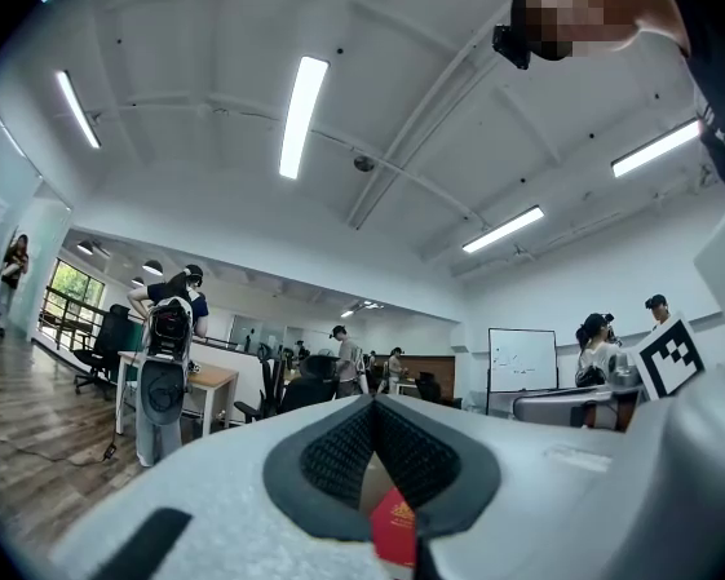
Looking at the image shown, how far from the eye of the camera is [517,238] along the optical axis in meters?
2.709

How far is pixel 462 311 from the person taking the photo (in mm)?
3981

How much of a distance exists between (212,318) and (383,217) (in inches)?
212.90

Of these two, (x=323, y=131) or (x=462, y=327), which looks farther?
(x=462, y=327)

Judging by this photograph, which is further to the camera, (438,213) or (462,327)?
(462,327)

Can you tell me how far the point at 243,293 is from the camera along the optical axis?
4.967 metres

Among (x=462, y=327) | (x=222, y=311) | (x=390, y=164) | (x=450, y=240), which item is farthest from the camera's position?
(x=222, y=311)

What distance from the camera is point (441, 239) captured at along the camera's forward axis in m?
3.492

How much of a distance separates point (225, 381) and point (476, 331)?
4228 mm

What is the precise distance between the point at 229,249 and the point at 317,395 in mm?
2477

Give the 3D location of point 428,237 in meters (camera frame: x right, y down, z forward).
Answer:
(1.234, -1.010, 3.506)

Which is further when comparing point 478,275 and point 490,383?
point 478,275

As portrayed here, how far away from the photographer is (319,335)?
17.377 feet

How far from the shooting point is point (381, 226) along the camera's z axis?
3.479 meters

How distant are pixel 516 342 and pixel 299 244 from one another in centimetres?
353.1

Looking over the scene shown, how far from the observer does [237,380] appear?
80.63 inches

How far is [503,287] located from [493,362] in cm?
179.6

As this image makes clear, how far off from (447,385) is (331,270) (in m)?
3.613

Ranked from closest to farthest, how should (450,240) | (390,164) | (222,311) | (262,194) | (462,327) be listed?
(390,164) < (262,194) < (450,240) < (462,327) < (222,311)

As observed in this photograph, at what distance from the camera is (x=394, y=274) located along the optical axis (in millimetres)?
3520

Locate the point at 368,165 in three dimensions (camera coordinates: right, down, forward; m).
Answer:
(0.054, -1.156, 1.654)

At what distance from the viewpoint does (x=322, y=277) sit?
2.966 meters

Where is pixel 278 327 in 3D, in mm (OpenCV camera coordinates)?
(-2270, 994, 4960)
